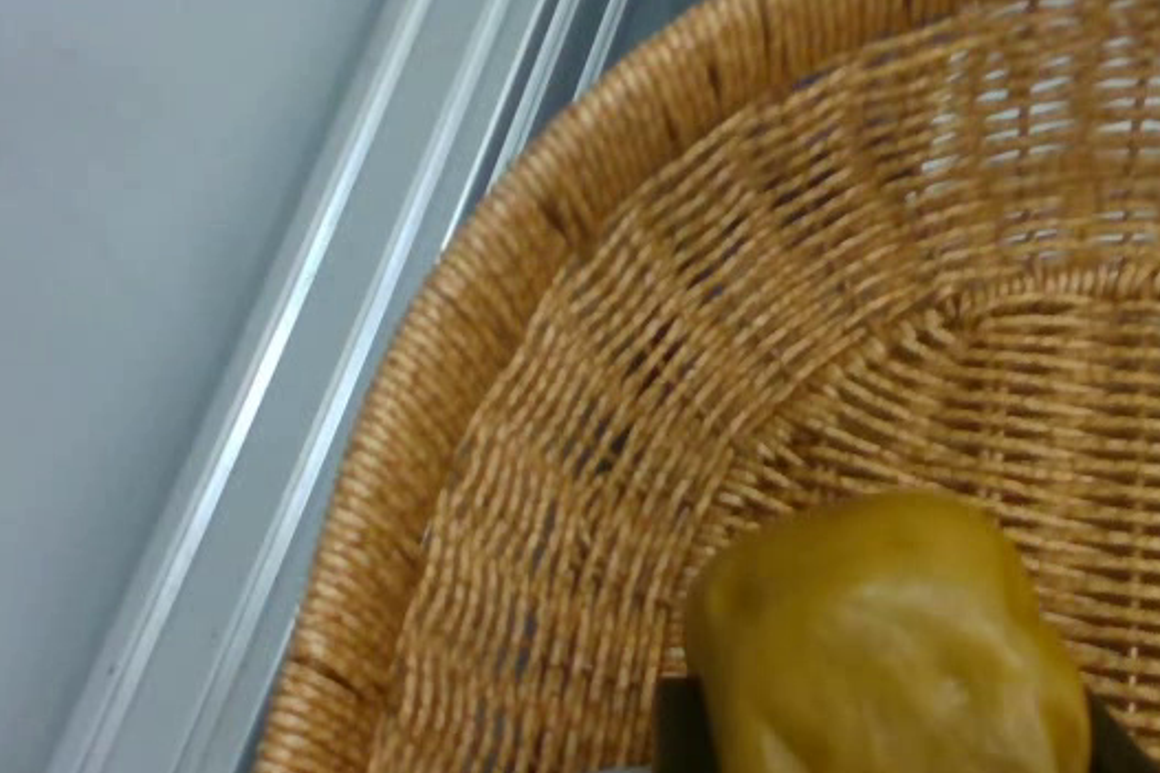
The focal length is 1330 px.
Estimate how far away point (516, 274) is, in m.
0.24
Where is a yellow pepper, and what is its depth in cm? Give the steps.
Pixel: (899, 703)
Opposite edges: (712, 722), (1088, 722)
Apparent size = 1088 - 712 = 376 px
Real size ~ 4.3 cm
Distance from the camera = focal length * real size / apparent size = 1330 * 4.3 / 376 = 15.2 cm
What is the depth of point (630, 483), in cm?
26.1
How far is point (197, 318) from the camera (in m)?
0.39
